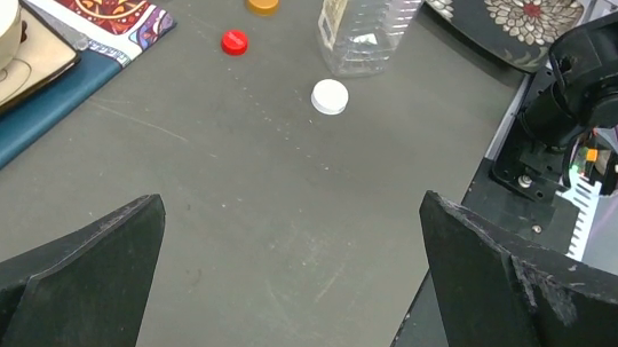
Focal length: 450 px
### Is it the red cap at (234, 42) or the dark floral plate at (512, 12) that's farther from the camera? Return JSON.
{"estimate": "dark floral plate"}

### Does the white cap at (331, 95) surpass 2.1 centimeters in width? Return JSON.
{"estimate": true}

